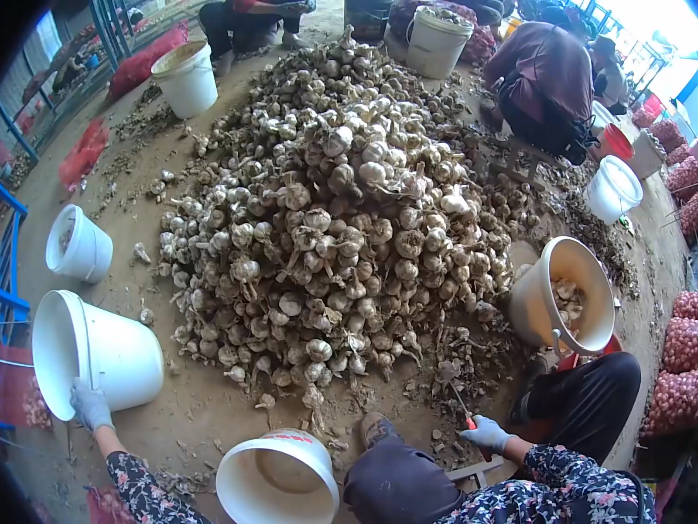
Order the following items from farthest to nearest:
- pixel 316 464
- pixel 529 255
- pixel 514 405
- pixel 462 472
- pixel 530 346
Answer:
pixel 529 255 → pixel 530 346 → pixel 514 405 → pixel 462 472 → pixel 316 464

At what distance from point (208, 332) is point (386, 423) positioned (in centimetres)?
51.7

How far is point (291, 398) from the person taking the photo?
62.5 cm

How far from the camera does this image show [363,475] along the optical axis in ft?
0.820

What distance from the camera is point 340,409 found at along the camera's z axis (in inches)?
24.73

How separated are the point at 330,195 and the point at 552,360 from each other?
0.854 meters

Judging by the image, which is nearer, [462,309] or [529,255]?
[462,309]

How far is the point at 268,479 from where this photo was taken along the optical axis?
0.527 meters

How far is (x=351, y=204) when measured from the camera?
21.04 inches

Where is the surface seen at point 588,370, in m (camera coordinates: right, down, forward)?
(0.469, 0.212, 0.336)

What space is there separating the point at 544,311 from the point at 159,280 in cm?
112.8

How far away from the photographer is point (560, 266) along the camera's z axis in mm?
658

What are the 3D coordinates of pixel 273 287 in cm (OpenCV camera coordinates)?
(-17.6, 5.9, 60.8)

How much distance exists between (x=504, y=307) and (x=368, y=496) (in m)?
0.693

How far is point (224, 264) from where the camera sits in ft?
1.969

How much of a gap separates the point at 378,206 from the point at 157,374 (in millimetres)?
782

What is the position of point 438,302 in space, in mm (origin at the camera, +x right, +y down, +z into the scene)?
(232, 105, 669)

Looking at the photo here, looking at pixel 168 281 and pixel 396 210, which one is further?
pixel 168 281

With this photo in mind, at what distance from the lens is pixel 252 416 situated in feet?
1.996

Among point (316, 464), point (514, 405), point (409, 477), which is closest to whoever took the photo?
point (409, 477)

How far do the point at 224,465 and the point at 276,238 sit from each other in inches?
19.82

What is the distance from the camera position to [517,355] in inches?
26.61

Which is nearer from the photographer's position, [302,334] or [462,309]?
[302,334]
